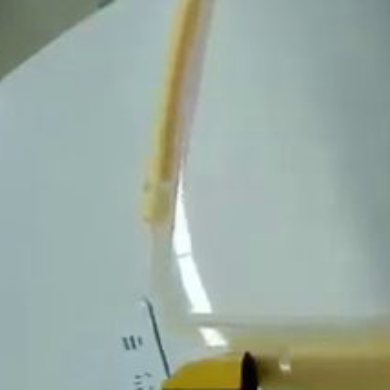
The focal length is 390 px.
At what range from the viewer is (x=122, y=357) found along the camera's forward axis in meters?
0.38

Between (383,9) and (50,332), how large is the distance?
1.579 feet

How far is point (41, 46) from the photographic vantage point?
6.541 feet

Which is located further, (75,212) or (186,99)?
(75,212)

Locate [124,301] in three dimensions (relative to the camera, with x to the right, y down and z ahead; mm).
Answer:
(-80, 109, 396)

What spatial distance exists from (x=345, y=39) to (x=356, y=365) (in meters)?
0.12

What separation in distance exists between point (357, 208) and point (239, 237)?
0.04 meters

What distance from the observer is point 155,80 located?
17.75 inches

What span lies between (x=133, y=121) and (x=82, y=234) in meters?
0.14

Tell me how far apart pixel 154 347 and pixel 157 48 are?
0.34m

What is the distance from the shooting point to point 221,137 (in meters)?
0.15

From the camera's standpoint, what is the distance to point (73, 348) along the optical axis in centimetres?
42.1

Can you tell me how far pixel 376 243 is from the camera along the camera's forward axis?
117 millimetres

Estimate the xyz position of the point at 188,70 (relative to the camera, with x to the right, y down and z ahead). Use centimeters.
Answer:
(-0.5, -5.2, 16.0)

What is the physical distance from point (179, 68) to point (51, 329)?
0.40 meters

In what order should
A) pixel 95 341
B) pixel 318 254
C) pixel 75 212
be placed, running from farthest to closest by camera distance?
pixel 75 212
pixel 95 341
pixel 318 254

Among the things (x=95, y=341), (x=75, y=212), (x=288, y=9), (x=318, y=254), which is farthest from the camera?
(x=75, y=212)

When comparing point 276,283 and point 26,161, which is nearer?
point 276,283

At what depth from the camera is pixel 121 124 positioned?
18.06 inches

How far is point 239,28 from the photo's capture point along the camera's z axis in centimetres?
15.7

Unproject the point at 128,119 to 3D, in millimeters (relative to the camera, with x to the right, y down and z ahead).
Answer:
(-84, -87, 455)

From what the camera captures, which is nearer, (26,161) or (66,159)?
(66,159)

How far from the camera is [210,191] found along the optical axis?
0.472 ft
